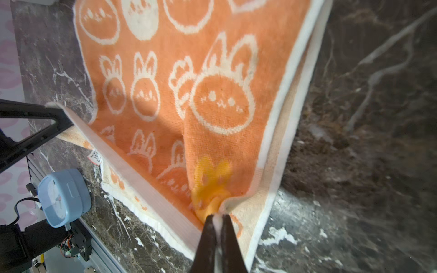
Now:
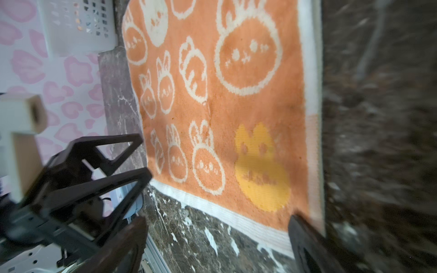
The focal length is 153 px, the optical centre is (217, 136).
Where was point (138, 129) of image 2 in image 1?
[90, 118]
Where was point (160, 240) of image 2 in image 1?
[117, 245]
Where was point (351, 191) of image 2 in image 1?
[329, 208]
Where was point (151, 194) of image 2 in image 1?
[106, 196]
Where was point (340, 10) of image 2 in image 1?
[343, 74]
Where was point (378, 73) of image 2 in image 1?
[361, 129]
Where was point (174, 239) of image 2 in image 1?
[139, 243]
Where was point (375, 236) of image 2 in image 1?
[339, 238]
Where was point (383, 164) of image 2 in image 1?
[353, 192]
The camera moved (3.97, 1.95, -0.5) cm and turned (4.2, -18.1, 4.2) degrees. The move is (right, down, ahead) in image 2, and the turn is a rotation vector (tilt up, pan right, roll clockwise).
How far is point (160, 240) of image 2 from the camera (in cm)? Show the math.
Match in image 1: (117, 245)
Lens distortion: small, but non-square pixels can throw off triangulation
Depth by eye ≈ 30.4 cm
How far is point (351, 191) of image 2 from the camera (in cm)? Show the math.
Match in image 1: (329, 208)
Lens distortion: small, but non-square pixels can throw off triangulation
Depth by eye ≈ 7.6 cm
